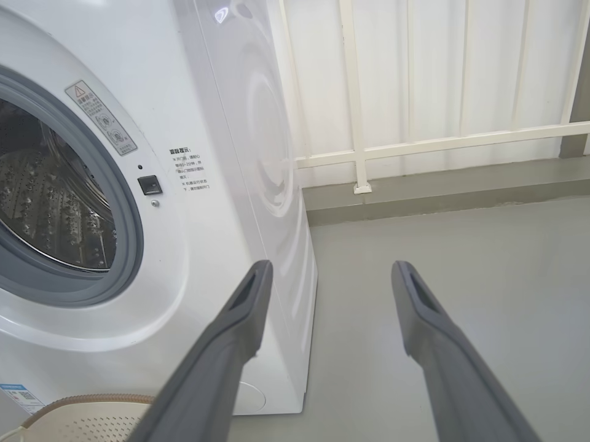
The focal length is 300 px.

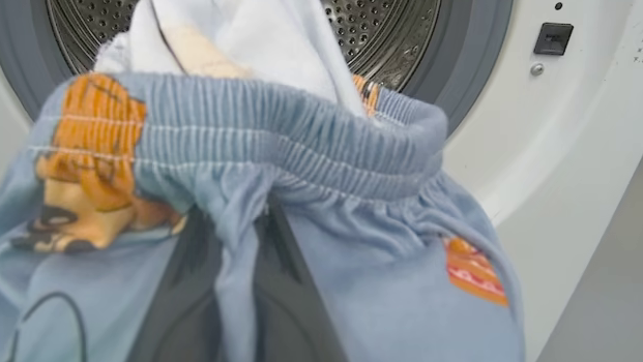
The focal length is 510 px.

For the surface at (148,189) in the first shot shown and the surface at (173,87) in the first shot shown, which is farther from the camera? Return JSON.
{"answer": "surface at (148,189) in the first shot shown"}

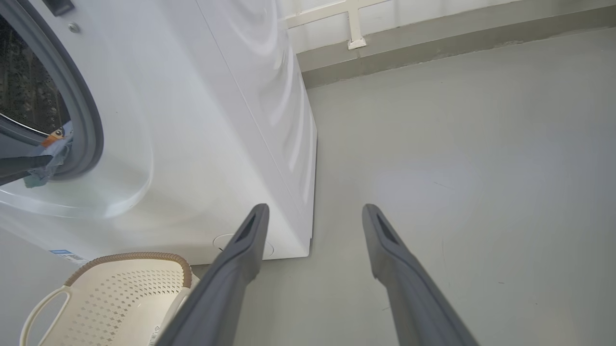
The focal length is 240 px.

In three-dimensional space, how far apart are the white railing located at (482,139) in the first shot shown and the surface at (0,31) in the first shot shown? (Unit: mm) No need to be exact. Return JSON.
{"answer_mm": 1190}

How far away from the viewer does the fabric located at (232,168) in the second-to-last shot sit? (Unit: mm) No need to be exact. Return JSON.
{"answer_mm": 89}

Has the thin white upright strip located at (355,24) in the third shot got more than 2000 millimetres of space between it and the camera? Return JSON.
{"answer": false}

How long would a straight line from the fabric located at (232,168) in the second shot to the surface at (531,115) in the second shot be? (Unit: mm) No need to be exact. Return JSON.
{"answer_mm": 357}

